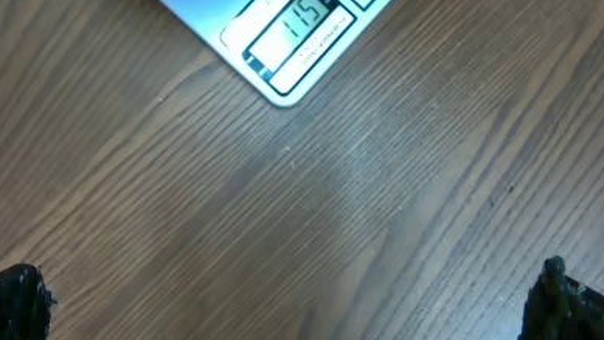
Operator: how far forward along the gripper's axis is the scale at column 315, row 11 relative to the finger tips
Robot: 238 millimetres
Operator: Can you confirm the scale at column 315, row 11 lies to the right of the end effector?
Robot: yes
